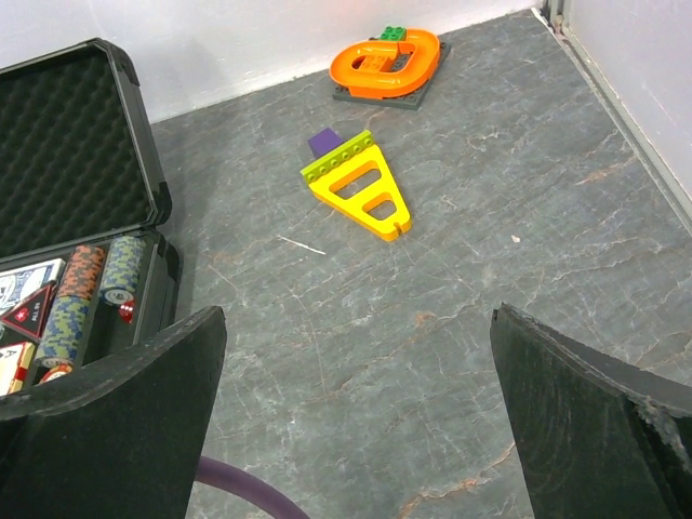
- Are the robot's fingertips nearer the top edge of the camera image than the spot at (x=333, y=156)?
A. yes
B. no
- B
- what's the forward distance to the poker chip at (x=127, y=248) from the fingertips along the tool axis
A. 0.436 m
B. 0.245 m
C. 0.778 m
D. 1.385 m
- B
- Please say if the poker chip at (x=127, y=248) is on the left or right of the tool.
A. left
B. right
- A
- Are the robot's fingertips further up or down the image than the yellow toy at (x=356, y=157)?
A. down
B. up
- A
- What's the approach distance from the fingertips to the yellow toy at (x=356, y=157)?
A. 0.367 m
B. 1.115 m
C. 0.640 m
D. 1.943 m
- A
